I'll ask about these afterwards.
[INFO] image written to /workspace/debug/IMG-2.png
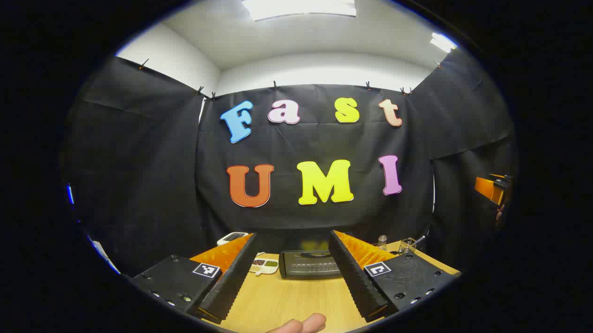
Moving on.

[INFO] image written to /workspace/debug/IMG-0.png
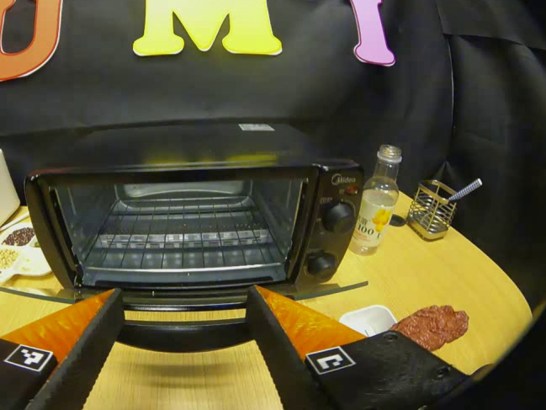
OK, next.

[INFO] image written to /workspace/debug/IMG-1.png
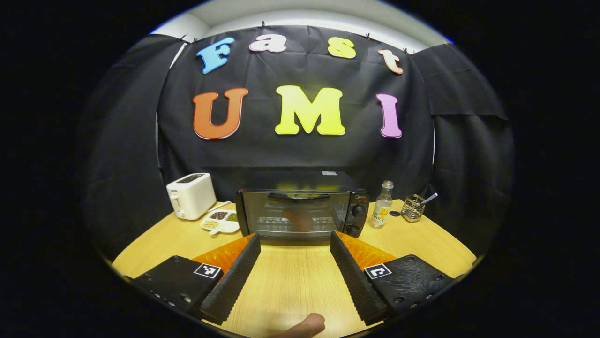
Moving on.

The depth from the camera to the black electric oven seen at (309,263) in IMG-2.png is 444 millimeters.
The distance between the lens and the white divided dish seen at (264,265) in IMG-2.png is 572 millimeters.
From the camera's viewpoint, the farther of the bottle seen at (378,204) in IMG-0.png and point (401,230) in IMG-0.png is point (401,230) in IMG-0.png.
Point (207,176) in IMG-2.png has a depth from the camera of 798 millimeters.
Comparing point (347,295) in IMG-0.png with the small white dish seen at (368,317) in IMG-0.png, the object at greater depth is point (347,295) in IMG-0.png.
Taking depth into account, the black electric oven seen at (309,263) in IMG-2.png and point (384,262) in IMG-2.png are 510 millimeters apart.
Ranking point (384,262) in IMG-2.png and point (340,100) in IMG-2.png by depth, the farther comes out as point (340,100) in IMG-2.png.
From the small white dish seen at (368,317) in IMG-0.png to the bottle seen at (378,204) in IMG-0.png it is 175 millimeters.
